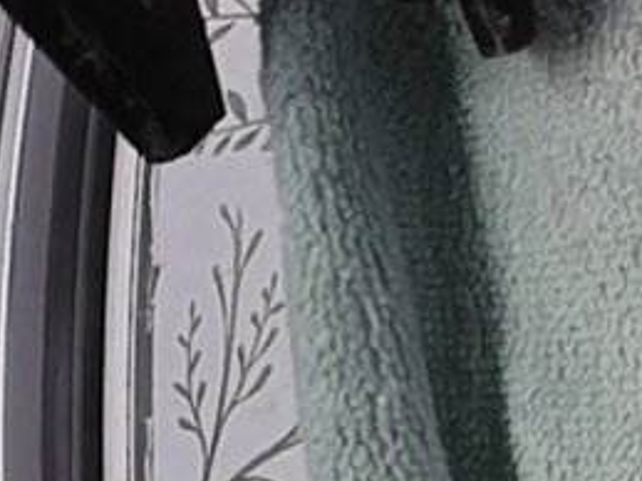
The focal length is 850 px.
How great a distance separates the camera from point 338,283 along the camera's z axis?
90mm

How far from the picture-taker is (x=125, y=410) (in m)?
0.144

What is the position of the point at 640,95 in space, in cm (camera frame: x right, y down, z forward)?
(3.3, -1.6, 8.3)

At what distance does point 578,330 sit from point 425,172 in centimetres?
2.6

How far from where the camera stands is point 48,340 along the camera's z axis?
0.589 feet

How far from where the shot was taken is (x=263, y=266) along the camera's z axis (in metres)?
0.129

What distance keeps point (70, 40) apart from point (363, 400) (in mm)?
48

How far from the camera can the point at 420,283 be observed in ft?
0.309

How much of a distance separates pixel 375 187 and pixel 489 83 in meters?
0.018

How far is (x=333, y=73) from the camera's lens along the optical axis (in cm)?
9.6

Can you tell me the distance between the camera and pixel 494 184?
0.093 m

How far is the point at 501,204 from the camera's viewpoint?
0.303 feet

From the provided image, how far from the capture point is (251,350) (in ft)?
0.420

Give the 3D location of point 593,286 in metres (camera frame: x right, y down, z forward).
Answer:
(0.028, 0.005, 0.084)

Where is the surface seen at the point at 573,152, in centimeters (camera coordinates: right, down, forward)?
(2.7, -1.0, 8.8)

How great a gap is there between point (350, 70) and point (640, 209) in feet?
0.121

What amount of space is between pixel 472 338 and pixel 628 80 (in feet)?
0.108

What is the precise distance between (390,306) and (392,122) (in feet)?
0.075
